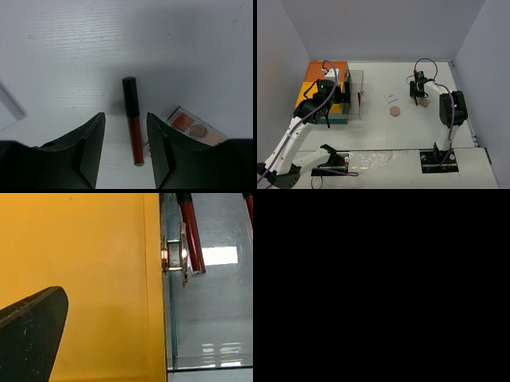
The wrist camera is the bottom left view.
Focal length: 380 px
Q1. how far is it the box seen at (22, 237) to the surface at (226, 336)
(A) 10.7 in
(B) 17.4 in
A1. A

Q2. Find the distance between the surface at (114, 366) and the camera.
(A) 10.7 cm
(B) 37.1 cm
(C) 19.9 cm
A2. C

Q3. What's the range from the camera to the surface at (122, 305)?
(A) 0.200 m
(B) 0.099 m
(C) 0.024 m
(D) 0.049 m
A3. A

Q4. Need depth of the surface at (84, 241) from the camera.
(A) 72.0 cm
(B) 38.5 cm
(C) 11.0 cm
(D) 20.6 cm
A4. D

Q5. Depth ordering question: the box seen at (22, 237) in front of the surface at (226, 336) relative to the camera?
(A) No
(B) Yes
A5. B

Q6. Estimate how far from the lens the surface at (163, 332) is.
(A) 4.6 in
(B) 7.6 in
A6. B

